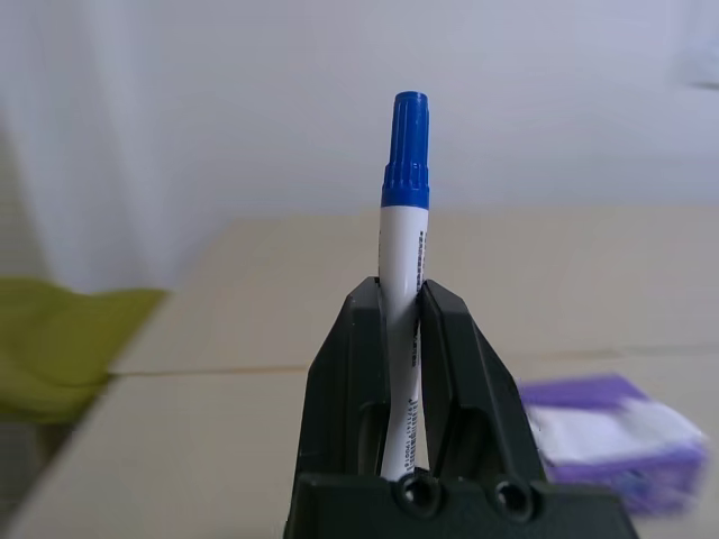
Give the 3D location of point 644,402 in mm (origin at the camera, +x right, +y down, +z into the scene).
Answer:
(207, 95, 317)

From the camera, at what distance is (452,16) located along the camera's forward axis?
0.94 meters

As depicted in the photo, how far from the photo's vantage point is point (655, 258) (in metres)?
0.64

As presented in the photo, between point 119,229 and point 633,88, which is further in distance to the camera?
point 119,229

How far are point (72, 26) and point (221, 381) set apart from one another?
1.00 metres

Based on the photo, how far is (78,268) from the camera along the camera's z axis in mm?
1252

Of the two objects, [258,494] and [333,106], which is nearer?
[258,494]

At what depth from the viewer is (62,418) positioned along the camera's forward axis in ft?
1.95

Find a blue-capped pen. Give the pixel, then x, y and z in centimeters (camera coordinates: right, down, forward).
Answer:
[401,282], at (1.2, 0.3, 12.2)

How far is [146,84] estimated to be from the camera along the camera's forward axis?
3.421 ft

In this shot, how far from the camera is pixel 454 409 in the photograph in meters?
0.08

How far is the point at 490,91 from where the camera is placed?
0.99m

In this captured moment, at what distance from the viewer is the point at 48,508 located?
35.3cm

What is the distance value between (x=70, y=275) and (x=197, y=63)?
0.70 meters

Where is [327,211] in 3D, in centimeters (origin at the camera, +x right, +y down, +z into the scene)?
(-8.0, -15.4, 113.1)

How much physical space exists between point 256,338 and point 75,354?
1.112 ft

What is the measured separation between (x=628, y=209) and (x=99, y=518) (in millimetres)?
889

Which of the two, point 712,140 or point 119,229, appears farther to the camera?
point 119,229
